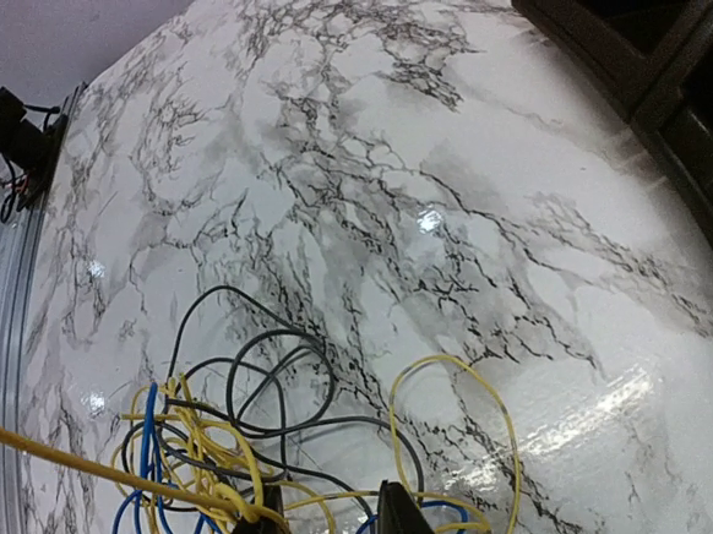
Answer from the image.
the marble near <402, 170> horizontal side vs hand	Right.
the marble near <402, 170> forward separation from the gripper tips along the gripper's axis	15.2cm.
